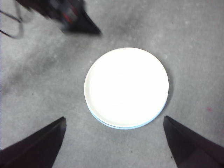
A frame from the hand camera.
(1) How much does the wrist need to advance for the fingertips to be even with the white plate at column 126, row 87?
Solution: roughly 27.2 centimetres
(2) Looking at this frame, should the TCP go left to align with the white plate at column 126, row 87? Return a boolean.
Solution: false
